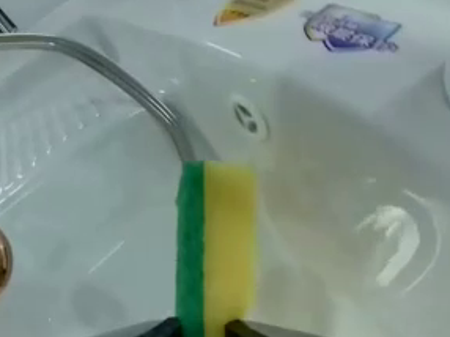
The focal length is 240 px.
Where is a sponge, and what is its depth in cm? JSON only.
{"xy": [213, 279], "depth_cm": 10.3}
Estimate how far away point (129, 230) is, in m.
0.185
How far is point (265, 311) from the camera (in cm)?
18.0
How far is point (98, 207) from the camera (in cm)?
19.6
